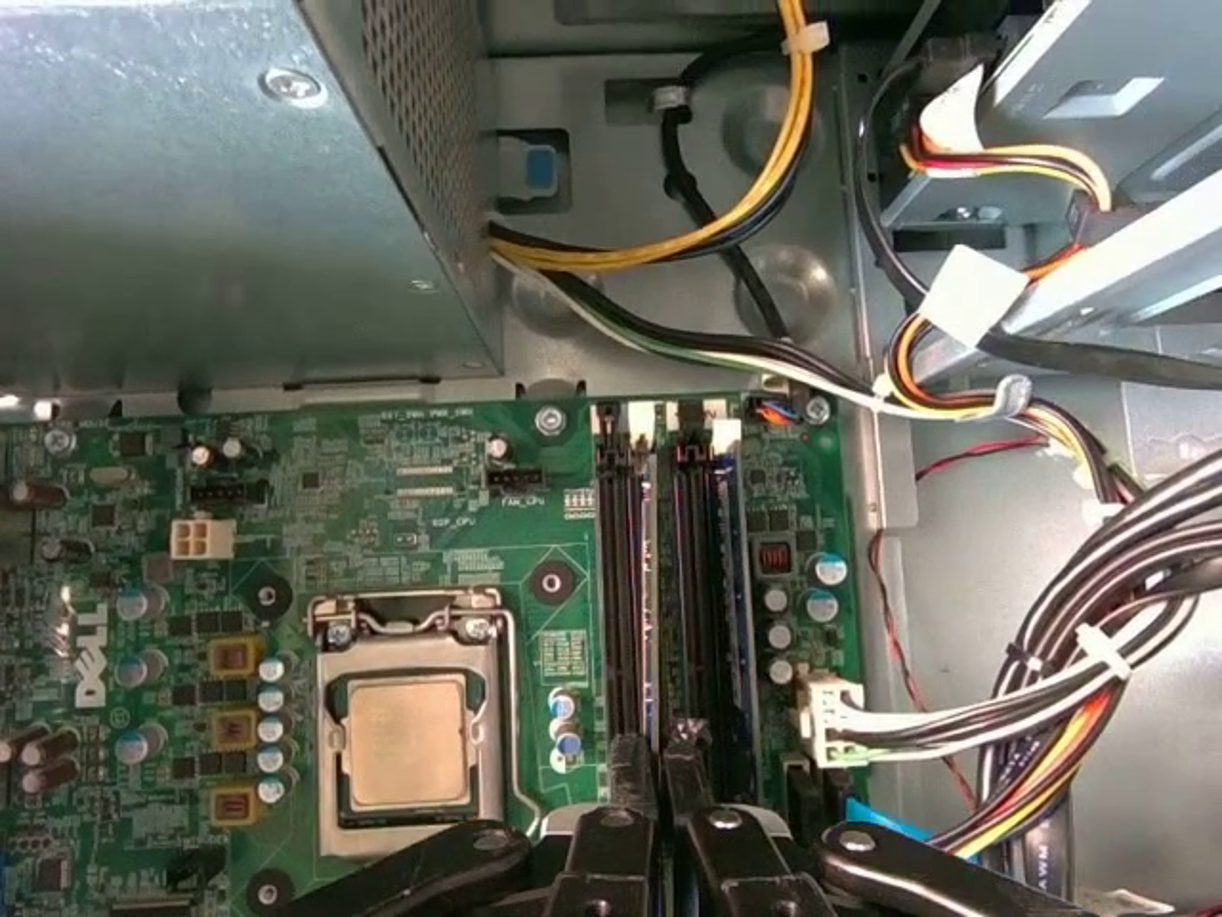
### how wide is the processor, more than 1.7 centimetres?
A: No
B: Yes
B: Yes

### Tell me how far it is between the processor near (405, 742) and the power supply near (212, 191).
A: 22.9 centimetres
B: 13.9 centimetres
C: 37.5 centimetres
B: 13.9 centimetres

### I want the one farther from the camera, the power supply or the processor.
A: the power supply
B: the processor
B: the processor

